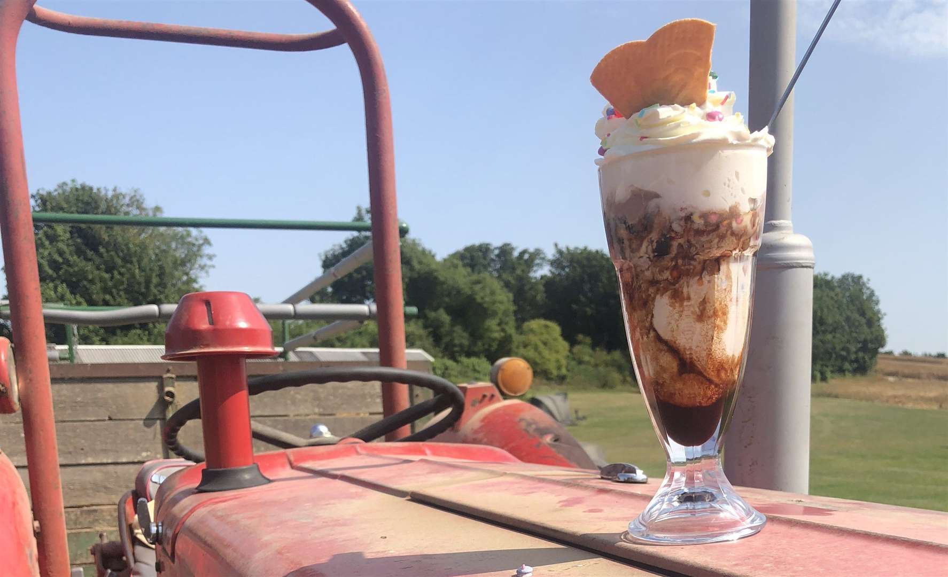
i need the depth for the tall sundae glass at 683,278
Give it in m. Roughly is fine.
0.54 metres from the camera.
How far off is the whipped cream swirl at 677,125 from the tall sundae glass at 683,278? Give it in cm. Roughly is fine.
My estimate is 7 centimetres.
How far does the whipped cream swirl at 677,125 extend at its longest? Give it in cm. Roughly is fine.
I'd put the whipped cream swirl at 677,125 at 8 centimetres.
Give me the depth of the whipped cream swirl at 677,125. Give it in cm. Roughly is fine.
Somewhere near 54 centimetres.
